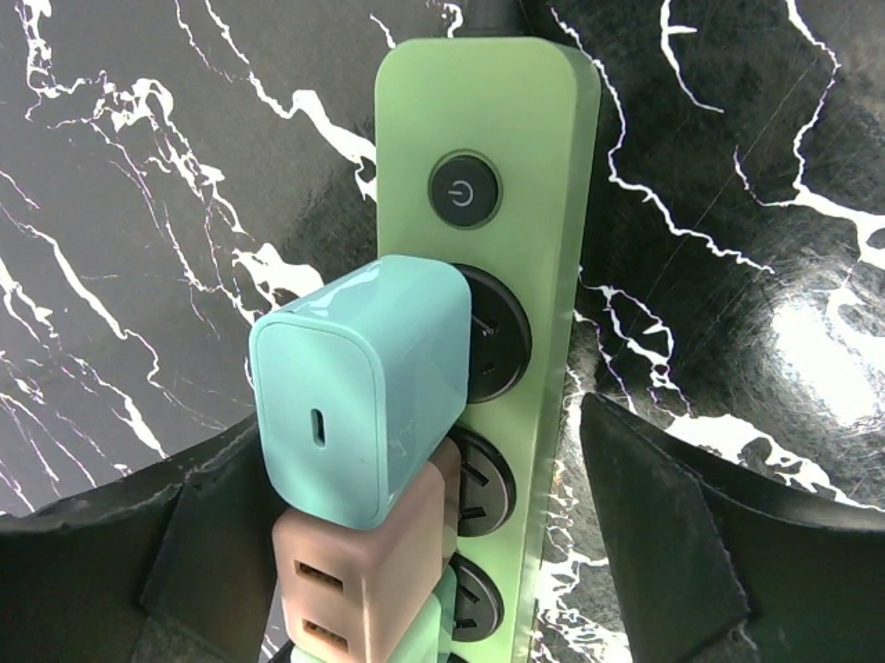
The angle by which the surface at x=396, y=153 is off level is 1 degree.
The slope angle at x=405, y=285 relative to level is 89 degrees.
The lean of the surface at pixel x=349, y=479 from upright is 86 degrees.
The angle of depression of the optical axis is 58 degrees.
